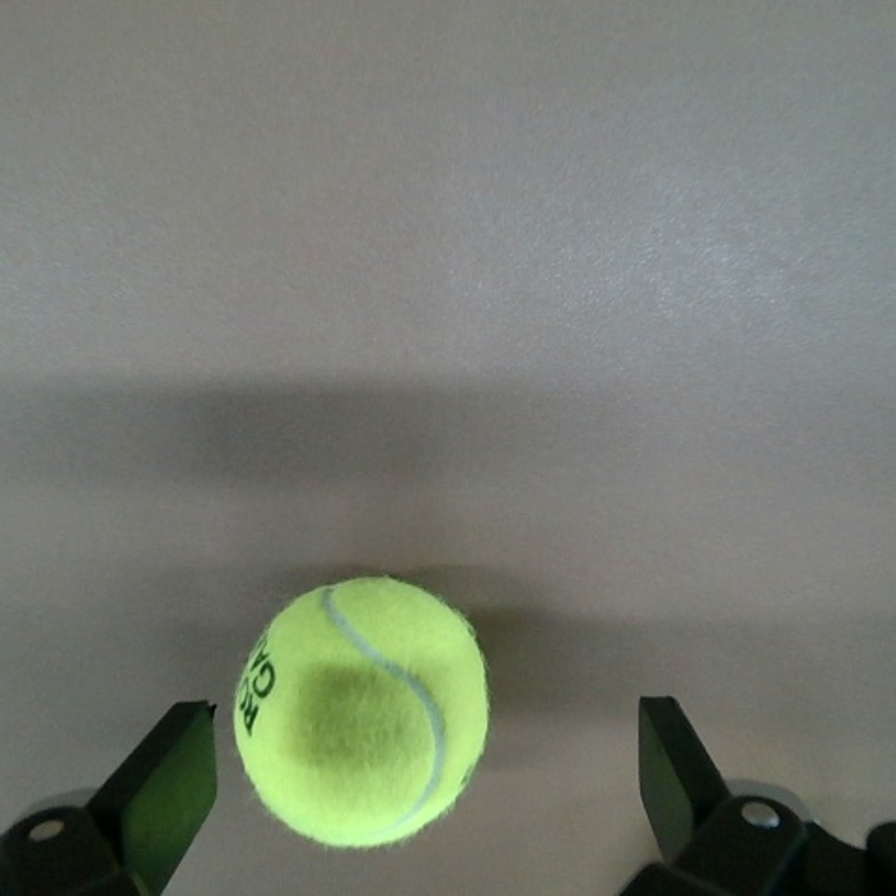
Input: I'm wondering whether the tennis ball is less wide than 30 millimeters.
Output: nope
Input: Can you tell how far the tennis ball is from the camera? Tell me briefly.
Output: I'd estimate 165 millimeters.
